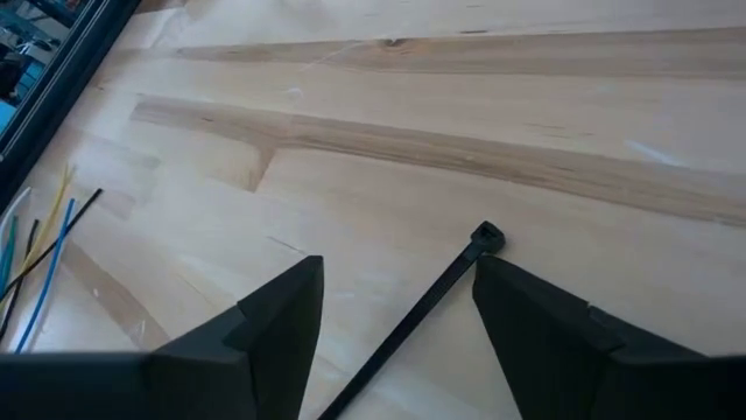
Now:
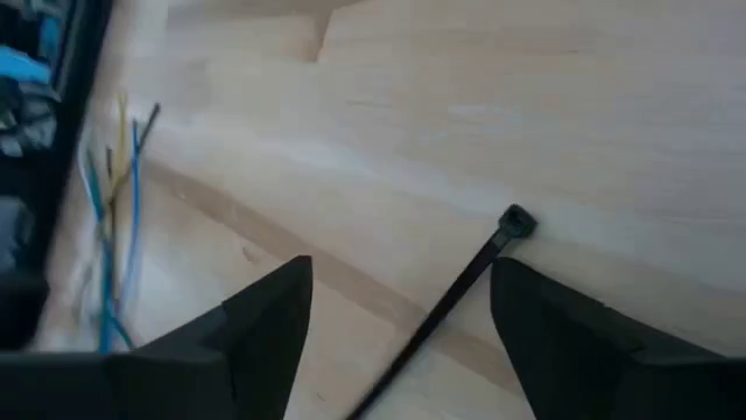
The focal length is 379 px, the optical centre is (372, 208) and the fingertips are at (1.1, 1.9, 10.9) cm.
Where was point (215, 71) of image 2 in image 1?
[162, 173]
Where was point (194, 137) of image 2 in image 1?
[127, 231]
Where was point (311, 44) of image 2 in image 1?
[253, 175]
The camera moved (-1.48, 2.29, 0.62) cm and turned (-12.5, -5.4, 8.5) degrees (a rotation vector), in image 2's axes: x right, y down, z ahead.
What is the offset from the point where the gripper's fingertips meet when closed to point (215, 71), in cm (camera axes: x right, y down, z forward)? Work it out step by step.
Same point in image 1: (162, 173)
Lens distortion: small
Without the rotation = (162, 173) rotated by (12.5, 5.4, -8.5) degrees = (191, 120)
Parallax in y = 120 − 71 = 49 px
Pixels from centre = 120 − 208 = -88 px
Depth = (focal length × move down − pixels from centre × move ahead) ÷ parallax = (379 × 2.29 − (-88) × 0.62) ÷ 49 = (867.91 − (-54.56)) ÷ 49 = 922.47 ÷ 49 = 18.8 cm
Right of the camera = (x − centre x) × depth ÷ focal length = (215 − 372) × 18.8 ÷ 379 = -7.8 cm
Down from the camera = (y − centre y) × depth ÷ focal length = (71 − 208) × 18.8 ÷ 379 = -6.8 cm
Offset = (right, down, depth) − fingertips = (-7.8, -6.8, 18.8) − (1.1, 1.9, 10.9) = (-8.9, -8.7, 7.9) cm
Would closing now pinch that exact spot? no
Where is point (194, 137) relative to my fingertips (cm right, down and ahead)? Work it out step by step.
Same point in image 1: (127, 231)
Lens distortion: small
Without the rotation = (127, 231) rotated by (12.5, 5.4, -8.5) degrees = (174, 181)
Parallax in y = 181 − 137 = 44 px
Pixels from centre = 181 − 208 = -27 px
Depth = (focal length × move down − pixels from centre × move ahead) ÷ parallax = (379 × 2.29 − (-27) × 0.62) ÷ 44 = (867.91 − (-16.74)) ÷ 44 = 884.65 ÷ 44 = 20.1 cm
Right of the camera = (x − centre x) × depth ÷ focal length = (194 − 372) × 20.1 ÷ 379 = -9.4 cm
Down from the camera = (y − centre y) × depth ÷ focal length = (137 − 208) × 20.1 ÷ 379 = -3.8 cm
Offset = (right, down, depth) − fingertips = (-9.4, -3.8, 20.1) − (1.1, 1.9, 10.9) = (-10.5, -5.7, 9.2) cm
Would closing now pinch that exact spot? no
